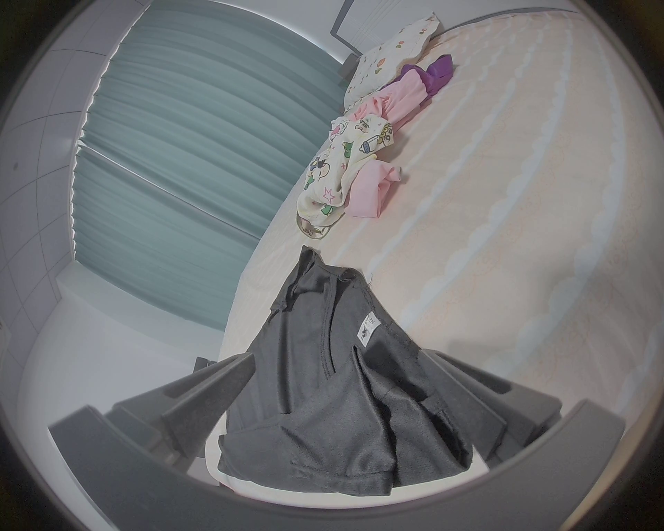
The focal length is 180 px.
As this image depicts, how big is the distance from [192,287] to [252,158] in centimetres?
159.1

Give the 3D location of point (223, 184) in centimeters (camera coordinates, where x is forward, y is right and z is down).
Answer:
(133.5, -93.6, -71.0)

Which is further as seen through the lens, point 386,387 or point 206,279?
point 206,279

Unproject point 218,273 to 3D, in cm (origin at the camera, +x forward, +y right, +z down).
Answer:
(179.4, -126.3, 9.2)

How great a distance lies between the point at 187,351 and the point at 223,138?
94.33 inches

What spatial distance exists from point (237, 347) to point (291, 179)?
1.38 meters

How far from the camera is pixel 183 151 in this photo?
1070 millimetres

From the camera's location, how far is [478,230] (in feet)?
0.39

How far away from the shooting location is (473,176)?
137 millimetres

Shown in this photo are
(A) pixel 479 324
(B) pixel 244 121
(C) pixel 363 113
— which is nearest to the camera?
(A) pixel 479 324

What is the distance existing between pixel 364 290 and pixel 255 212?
1.62 meters

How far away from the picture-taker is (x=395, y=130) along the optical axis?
297 mm

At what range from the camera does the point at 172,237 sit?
142.6 centimetres

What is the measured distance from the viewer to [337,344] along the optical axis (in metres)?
0.20

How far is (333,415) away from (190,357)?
8.487 feet

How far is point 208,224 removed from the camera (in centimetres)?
148.6

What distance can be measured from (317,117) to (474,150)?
62.07 inches

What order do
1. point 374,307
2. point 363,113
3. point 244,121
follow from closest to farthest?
1. point 374,307
2. point 363,113
3. point 244,121

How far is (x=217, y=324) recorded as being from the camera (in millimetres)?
2180

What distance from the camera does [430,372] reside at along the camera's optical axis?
0.07 m

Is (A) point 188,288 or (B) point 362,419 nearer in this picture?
(B) point 362,419

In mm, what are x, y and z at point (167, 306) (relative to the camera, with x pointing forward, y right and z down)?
(1791, -2125, 533)

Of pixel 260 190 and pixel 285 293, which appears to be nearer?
pixel 285 293
